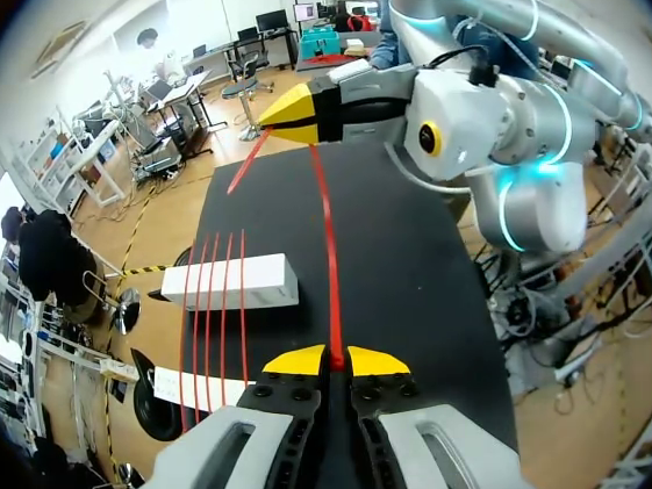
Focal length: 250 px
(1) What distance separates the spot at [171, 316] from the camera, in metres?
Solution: 1.35 metres
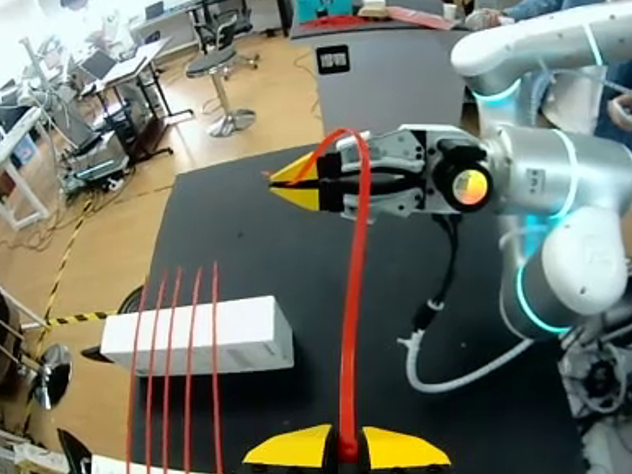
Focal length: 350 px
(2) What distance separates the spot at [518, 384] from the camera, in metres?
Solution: 0.40 metres
